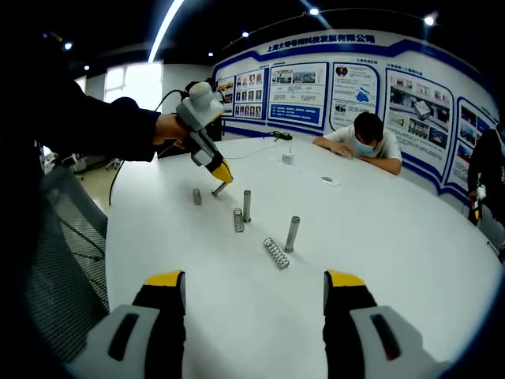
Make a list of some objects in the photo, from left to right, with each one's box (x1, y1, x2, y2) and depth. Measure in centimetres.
1. metal pin: [193, 188, 202, 205]; 32.9 cm
2. metal spring: [234, 208, 245, 232]; 26.8 cm
3. metal pin: [243, 190, 251, 223]; 26.4 cm
4. metal spring: [263, 238, 290, 270]; 20.4 cm
5. small white bottle: [282, 144, 294, 165]; 58.2 cm
6. metal pin: [284, 216, 301, 253]; 20.6 cm

